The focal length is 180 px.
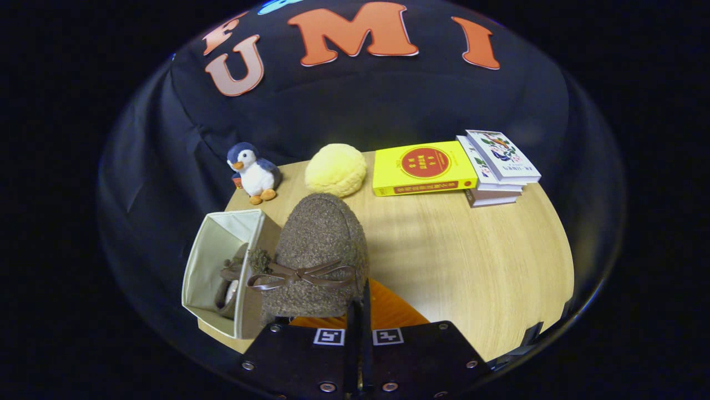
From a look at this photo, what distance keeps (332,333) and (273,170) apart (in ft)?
1.88

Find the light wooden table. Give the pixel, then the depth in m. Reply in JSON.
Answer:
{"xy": [471, 261], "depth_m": 0.313}

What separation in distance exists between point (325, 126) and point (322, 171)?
314 millimetres

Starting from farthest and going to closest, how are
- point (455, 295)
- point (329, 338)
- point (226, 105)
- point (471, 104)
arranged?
point (226, 105), point (471, 104), point (455, 295), point (329, 338)

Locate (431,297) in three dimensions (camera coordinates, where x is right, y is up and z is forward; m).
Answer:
(0.135, -0.198, 0.292)

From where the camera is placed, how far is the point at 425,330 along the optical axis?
0.06m

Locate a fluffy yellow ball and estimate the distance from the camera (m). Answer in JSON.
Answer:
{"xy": [335, 169], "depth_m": 0.414}

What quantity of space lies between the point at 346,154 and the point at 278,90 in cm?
41.9

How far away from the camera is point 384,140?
0.63 meters

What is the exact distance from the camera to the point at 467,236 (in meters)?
0.35

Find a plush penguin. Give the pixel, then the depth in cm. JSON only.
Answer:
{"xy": [252, 172], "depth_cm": 48.1}

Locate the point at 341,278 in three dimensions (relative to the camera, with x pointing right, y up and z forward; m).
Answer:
(-0.013, -0.054, 0.112)

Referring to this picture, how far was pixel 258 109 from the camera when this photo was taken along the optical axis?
0.55 m

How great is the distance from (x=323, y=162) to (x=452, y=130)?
0.47 metres

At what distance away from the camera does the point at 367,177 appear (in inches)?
20.26

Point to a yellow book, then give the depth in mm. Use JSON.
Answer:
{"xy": [424, 166], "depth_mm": 439}

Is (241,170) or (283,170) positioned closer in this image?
(241,170)

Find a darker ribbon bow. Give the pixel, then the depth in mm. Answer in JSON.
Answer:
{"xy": [302, 276], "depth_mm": 107}

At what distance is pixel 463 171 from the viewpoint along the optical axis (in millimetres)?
389

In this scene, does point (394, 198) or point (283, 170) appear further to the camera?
point (283, 170)

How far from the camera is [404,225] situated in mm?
402

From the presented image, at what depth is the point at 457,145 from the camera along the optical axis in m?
0.45

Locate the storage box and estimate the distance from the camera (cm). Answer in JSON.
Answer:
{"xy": [219, 266], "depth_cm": 30.9}
